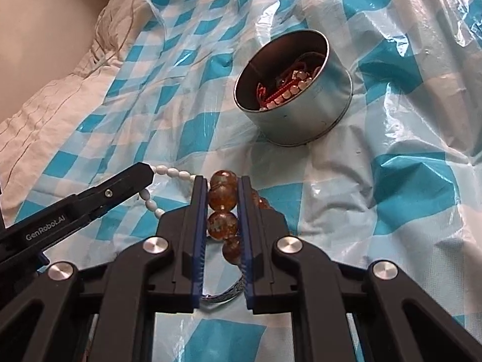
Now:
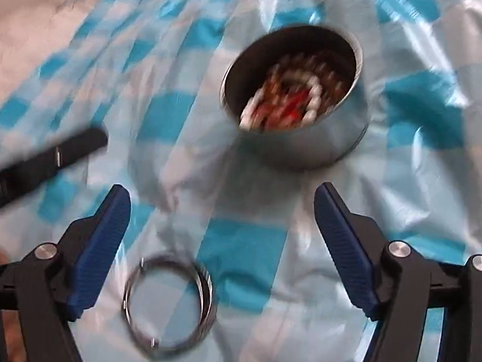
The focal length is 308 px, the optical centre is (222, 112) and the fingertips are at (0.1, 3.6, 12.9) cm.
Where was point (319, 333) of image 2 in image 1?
[338, 249]
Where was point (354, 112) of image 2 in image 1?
[337, 86]
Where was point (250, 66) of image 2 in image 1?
[254, 76]
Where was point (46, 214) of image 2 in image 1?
[104, 234]
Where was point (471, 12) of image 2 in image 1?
out of view
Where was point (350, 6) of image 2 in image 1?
[324, 14]
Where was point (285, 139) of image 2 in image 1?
[286, 114]
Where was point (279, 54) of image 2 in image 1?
[274, 63]
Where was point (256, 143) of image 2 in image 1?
[269, 130]
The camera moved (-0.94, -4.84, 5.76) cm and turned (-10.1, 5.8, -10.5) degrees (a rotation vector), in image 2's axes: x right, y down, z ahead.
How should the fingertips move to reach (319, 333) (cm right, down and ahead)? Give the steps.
Same point in image 1: (338, 249)
Lens distortion: too large to triangulate
Depth ~ 11.4 cm
Right of the camera ~ 4.6 cm
Down from the camera ~ 10.6 cm
From the fingertips = (right, down, depth) - fingertips = (4.6, 10.6, 11.4) - (0.1, 3.6, 12.9) = (4.5, 7.0, -1.5) cm
Between the fingers? no
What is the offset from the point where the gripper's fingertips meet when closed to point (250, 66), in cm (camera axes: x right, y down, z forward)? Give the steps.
Same point in image 1: (254, 76)
Lens distortion: small
Corrected for the turn = (254, 76) rotated by (10.1, -5.8, 10.5) degrees = (235, 24)
Shift in y = 24 - 66 = -42 px
Pixels from centre = 24 - 112 = -88 px
Depth = (focal length * move down - pixels from centre * move ahead) / shift = (308 * (-4.84) - (-88) * 5.76) / (-42) = (-1490.72 - (-506.88)) / (-42) = -983.84 / (-42) = 23.4 cm
Right of the camera = (x - centre x) * depth / focal length = (250 - 222) * 23.4 / 308 = 2.1 cm
Down from the camera = (y - centre y) * depth / focal length = (66 - 112) * 23.4 / 308 = -3.5 cm
From the fingertips = (right, down, depth) - fingertips = (2.1, -3.5, 23.4) - (0.1, 3.6, 12.9) = (2.0, -7.1, 10.5) cm
Between the fingers? no
